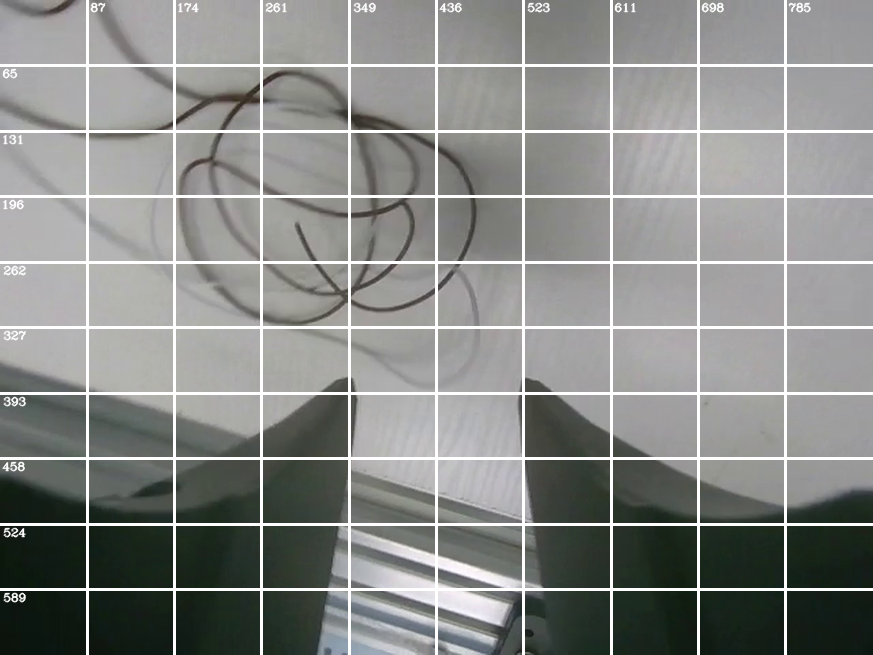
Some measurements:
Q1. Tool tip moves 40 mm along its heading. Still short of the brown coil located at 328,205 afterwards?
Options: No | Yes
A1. Yes

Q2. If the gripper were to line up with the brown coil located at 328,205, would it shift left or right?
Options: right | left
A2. left

